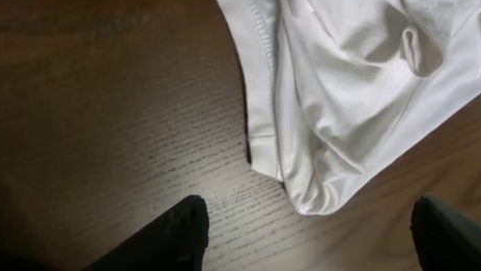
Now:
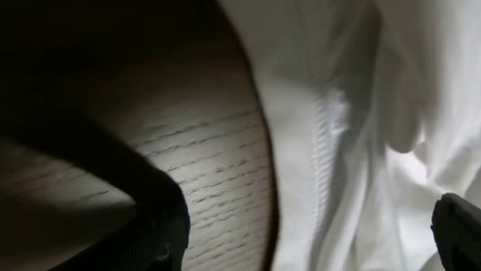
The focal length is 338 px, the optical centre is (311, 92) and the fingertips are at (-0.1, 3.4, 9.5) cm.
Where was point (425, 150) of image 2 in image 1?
[324, 25]
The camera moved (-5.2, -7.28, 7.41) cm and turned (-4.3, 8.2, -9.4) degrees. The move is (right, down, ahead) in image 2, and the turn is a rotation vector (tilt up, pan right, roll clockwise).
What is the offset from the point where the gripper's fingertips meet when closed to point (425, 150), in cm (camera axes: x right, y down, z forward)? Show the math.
Match in image 1: (324, 25)
Lens distortion: small
With the camera's turn undone = (324, 25) rotated by (4.3, -8.2, 9.4) degrees = (289, -3)
Shift in y = -3 - 150 = -153 px
Pixels from centre = -3 - 92 = -95 px
Depth = (focal length * move down - pixels from centre * move ahead) / shift = (338 * (-7.28) - (-95) * 7.41) / (-153) = (-2460.64 - (-703.95)) / (-153) = -1756.69 / (-153) = 11.5 cm
Right of the camera = (x - centre x) * depth / focal length = (425 - 311) * 11.5 / 338 = 3.9 cm
Down from the camera = (y - centre y) * depth / focal length = (150 - 92) * 11.5 / 338 = 2.0 cm
From the fingertips = (right, down, depth) - fingertips = (3.9, 2.0, 11.5) - (-0.1, 3.4, 9.5) = (4.0, -1.4, 2.0) cm
Would the fingertips close on that exact spot? no
